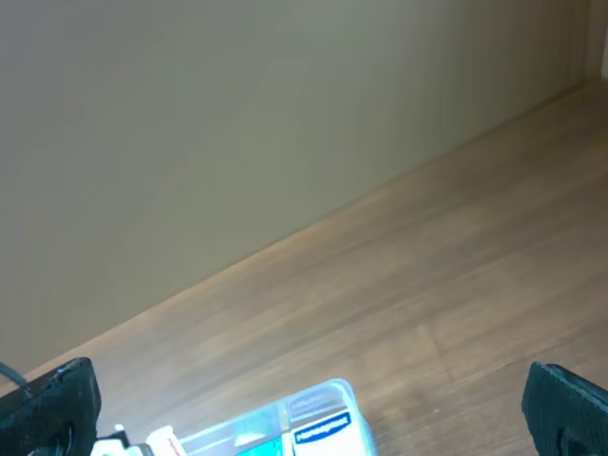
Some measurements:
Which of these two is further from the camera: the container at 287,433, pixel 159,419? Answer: Pixel 159,419.
